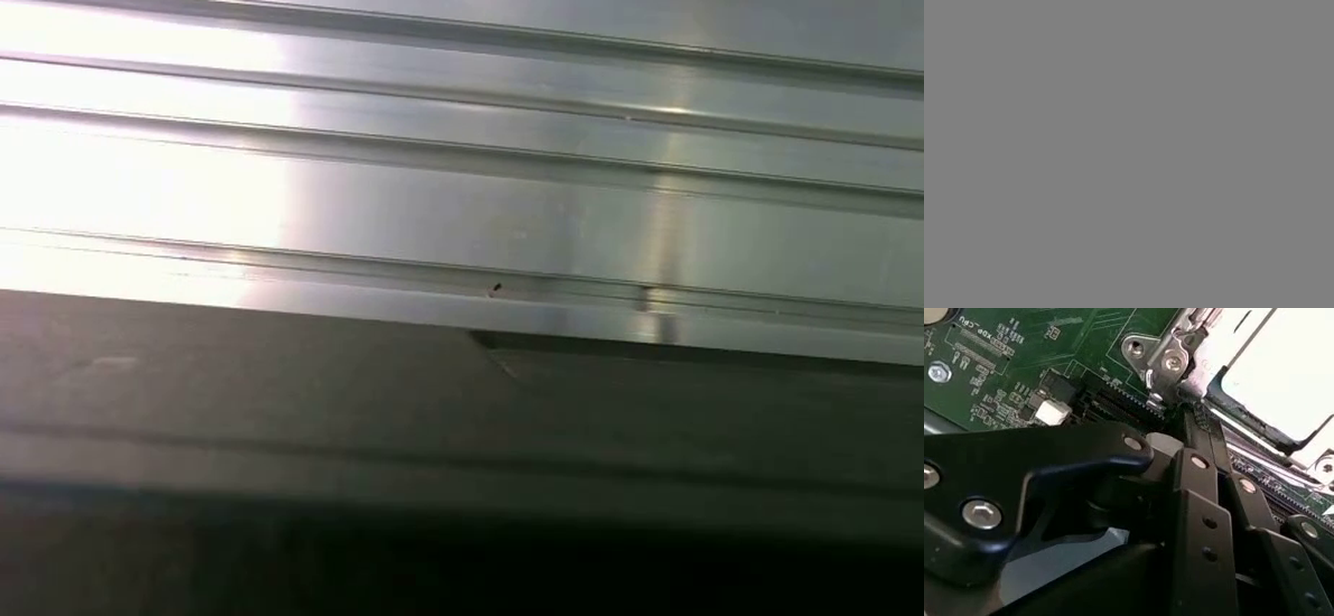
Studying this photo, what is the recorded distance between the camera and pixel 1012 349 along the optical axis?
6.15 inches

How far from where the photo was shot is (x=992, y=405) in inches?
6.60

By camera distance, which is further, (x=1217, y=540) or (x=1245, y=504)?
(x=1245, y=504)

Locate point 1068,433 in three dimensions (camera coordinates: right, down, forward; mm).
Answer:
(-14, -7, 108)

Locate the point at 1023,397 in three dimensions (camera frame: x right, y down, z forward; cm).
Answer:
(-3.8, -2.3, 16.5)

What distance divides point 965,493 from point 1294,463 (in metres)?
0.122

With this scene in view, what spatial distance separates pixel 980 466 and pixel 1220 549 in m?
0.049

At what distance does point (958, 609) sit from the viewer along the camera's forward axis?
0.231 feet

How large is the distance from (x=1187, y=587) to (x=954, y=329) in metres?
0.125

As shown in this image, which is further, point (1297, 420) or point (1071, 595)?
point (1297, 420)

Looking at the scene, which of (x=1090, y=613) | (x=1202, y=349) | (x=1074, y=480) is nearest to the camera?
(x=1090, y=613)

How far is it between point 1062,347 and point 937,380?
0.047m

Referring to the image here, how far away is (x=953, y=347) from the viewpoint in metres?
0.158

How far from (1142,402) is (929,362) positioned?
0.077 m

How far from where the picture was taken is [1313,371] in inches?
5.58

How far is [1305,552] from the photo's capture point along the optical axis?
0.330 feet

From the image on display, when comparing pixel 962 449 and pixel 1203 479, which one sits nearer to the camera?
pixel 962 449

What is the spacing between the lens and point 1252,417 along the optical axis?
154mm

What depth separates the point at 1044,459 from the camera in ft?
0.313

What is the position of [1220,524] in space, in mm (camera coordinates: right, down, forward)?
(20, 14, 95)

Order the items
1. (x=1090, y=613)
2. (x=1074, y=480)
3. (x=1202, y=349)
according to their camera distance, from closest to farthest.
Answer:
(x=1090, y=613)
(x=1074, y=480)
(x=1202, y=349)

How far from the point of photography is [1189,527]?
0.089 metres

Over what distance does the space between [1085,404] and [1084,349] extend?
0.068ft
